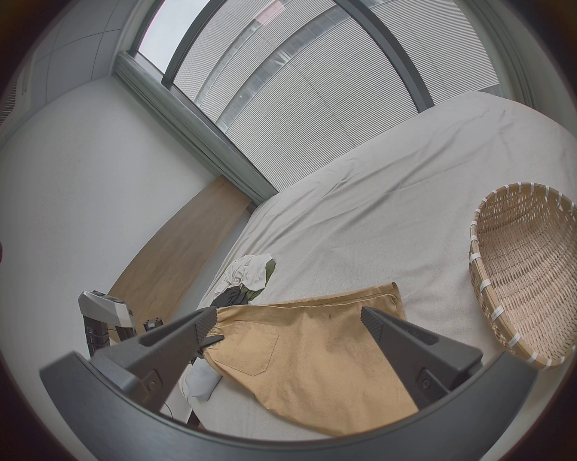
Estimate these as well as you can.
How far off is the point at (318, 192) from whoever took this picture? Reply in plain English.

Roughly 0.764 metres from the viewpoint.

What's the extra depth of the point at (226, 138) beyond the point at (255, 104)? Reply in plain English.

That's about 0.234 metres.

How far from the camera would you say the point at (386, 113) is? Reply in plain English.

Close to 0.787 metres.

